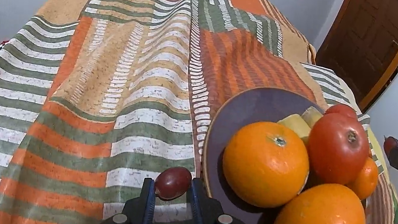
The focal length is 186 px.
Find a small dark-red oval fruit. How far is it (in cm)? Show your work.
Position in the image: (173, 183)
Edge pixels: (166, 169), (179, 196)
Apparent size = sqrt((179 - 166)**2 + (196 - 169)**2) = 30 px
True size ~ 2.0 cm
Depth = focal length * true size / apparent size = 186 * 2.0 / 30 = 12.4 cm
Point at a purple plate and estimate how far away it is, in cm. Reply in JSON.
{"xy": [214, 154], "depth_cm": 13.8}
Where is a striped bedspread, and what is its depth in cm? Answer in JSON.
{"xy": [83, 123], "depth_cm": 15.2}
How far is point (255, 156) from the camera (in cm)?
10.3
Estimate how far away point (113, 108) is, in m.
0.167
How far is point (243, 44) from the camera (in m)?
0.242
